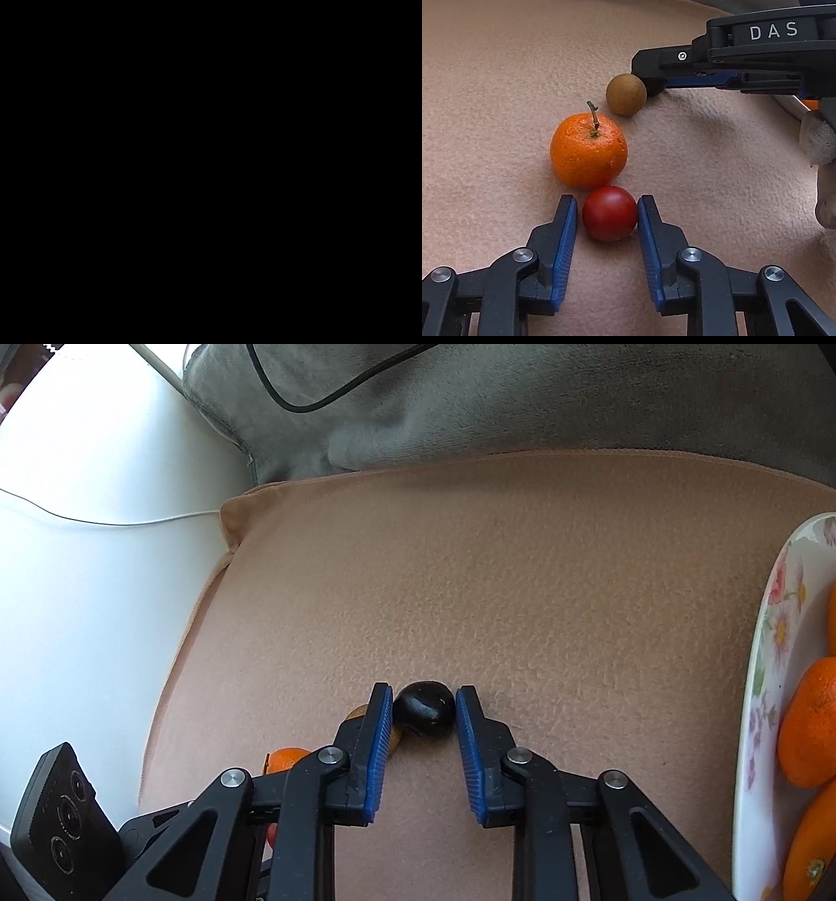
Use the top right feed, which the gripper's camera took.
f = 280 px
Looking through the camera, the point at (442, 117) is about 123 mm away.
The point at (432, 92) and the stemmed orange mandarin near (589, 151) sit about 106 mm from each other.
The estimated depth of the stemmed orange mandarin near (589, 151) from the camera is 116 mm.
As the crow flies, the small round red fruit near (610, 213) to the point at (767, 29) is 99 mm.
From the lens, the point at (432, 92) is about 128 mm away.
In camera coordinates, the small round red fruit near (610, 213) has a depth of 112 mm.
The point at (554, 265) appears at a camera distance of 78 mm.
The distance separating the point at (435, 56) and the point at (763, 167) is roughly 245 mm.
